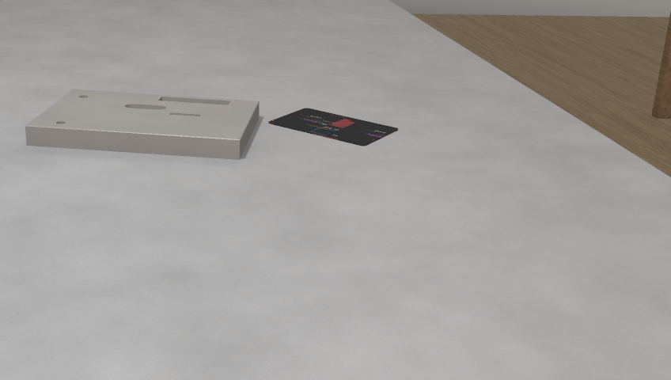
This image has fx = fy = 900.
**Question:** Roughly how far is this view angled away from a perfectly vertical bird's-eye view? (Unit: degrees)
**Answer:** 69 degrees

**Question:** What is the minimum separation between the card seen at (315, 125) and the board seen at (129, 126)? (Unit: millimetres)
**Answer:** 9 millimeters

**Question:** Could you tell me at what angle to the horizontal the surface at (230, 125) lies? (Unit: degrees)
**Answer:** 0 degrees

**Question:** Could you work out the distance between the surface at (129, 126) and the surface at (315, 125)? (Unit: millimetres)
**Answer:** 144 millimeters

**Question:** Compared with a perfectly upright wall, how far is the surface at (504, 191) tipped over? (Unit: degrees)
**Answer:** 90 degrees

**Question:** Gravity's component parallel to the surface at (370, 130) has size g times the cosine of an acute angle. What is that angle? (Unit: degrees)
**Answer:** 90 degrees

